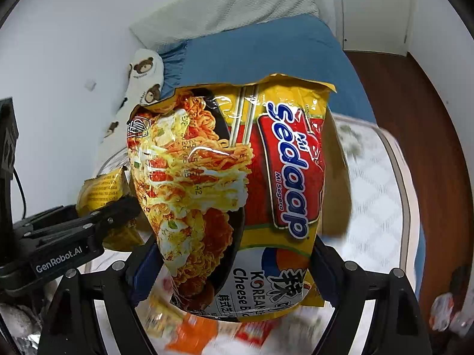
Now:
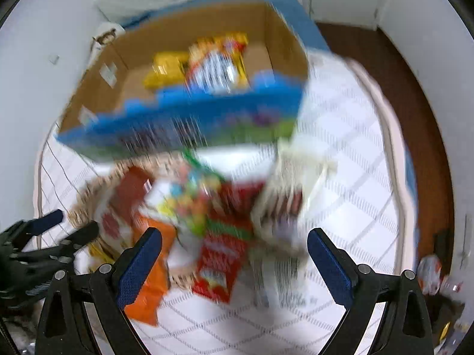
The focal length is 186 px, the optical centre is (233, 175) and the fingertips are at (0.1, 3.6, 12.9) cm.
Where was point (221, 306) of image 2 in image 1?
[254, 348]
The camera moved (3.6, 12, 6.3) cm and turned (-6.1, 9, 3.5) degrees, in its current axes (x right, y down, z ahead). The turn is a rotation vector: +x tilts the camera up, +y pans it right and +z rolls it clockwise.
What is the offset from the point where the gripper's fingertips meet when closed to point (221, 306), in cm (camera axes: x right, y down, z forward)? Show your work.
In image 1: (254, 348)
Lens distortion: too large to triangulate
Depth by eye ≈ 20.5 cm
Right of the camera ≈ -1.7 cm
Down from the camera ≈ 17.6 cm
Offset = (right, down, depth) − fingertips = (-1.7, 17.6, 20.5) − (0.1, 3.6, 12.9) = (-1.8, 14.0, 7.6) cm
Between the fingers? no
